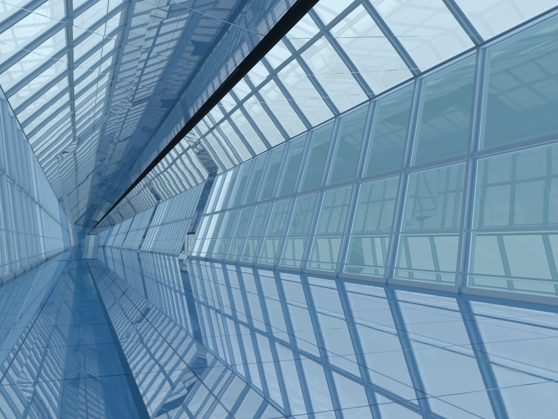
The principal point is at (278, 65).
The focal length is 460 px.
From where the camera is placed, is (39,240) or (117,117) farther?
(39,240)

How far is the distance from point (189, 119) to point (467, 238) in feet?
22.0

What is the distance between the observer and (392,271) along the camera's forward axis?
9139mm

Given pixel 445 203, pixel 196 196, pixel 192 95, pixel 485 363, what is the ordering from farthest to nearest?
pixel 196 196 > pixel 445 203 > pixel 192 95 > pixel 485 363

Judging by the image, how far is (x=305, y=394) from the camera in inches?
90.6

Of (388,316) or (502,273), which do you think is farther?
(502,273)

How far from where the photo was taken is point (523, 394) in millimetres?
2324

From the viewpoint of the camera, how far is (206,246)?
2177 centimetres

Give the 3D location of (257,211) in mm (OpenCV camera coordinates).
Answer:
(-1636, 11111, 35057)

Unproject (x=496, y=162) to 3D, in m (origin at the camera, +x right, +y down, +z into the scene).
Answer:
(22.77, 10.16, 48.25)

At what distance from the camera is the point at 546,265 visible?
4564cm

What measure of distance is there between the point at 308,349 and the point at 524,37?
193ft

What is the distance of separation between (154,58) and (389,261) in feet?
20.0

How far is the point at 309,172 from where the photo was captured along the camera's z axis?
1468 inches

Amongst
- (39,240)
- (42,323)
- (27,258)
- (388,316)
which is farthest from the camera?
(39,240)

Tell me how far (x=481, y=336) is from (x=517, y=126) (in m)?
53.1

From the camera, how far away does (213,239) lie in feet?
125

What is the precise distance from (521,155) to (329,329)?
172 ft

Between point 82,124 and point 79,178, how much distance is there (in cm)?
1382

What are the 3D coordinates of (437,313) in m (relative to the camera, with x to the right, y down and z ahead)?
(1.74, 2.71, 5.04)

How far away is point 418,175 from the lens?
43.4m

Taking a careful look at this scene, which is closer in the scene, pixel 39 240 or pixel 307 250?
pixel 307 250

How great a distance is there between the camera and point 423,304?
19.3 feet
